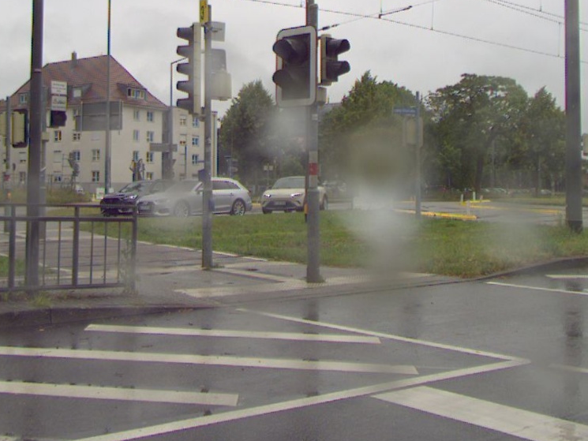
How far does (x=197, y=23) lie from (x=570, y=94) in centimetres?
921

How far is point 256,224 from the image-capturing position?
2068cm

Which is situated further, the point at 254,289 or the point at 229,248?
the point at 229,248

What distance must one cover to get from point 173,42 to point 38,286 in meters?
5.53

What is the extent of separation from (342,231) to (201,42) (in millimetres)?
7325

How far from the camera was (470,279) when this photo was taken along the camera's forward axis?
35.3ft

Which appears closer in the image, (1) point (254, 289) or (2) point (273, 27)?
(1) point (254, 289)

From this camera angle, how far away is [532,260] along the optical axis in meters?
11.9

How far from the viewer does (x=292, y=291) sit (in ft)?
30.8

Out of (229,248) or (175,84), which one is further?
(229,248)

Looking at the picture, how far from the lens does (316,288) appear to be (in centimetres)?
942

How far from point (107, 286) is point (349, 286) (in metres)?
2.98

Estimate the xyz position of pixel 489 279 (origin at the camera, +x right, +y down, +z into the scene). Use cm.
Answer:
(263, 76, 1127)

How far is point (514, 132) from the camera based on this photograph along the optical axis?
83595mm

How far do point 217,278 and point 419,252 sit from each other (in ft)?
11.5

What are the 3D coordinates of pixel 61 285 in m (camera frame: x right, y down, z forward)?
(-2.45, 0.66, 7.98)

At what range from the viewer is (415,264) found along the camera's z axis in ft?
38.3

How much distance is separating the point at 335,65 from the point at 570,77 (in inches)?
366

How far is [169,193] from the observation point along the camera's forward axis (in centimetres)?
2542

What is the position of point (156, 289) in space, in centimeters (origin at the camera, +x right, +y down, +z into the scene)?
(-152, 74, 850)

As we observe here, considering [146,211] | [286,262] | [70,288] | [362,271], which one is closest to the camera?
[70,288]

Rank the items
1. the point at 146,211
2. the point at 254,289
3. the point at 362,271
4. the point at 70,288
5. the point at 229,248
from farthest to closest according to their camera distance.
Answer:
the point at 146,211 → the point at 229,248 → the point at 362,271 → the point at 254,289 → the point at 70,288

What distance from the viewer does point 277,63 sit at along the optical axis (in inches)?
389
